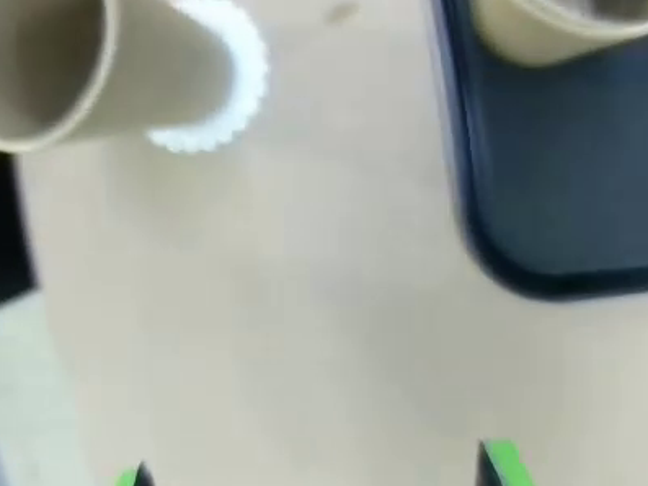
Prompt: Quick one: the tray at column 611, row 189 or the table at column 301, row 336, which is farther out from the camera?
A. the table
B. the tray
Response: A. the table

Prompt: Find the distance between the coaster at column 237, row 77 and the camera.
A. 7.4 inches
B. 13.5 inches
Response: B. 13.5 inches

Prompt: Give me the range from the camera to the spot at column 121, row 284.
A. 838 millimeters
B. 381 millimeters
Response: B. 381 millimeters

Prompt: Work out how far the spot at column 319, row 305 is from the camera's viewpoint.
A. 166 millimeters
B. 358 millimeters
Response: B. 358 millimeters

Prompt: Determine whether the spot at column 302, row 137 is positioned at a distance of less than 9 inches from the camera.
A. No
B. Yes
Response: A. No

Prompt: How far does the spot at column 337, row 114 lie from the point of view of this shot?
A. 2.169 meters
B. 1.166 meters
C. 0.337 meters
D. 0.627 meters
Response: C. 0.337 meters

